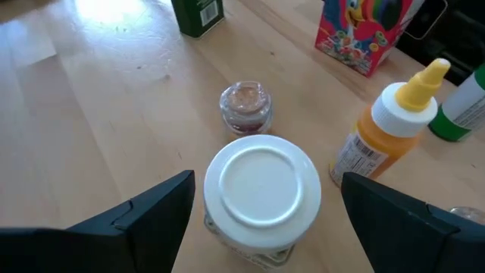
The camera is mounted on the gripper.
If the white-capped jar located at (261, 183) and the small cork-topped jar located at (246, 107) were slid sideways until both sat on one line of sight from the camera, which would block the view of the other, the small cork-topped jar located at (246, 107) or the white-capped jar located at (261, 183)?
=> The white-capped jar.
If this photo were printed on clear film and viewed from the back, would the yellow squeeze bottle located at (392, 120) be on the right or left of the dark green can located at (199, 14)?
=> Left.
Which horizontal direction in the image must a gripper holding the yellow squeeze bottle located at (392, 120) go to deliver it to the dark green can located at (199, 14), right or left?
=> Left.
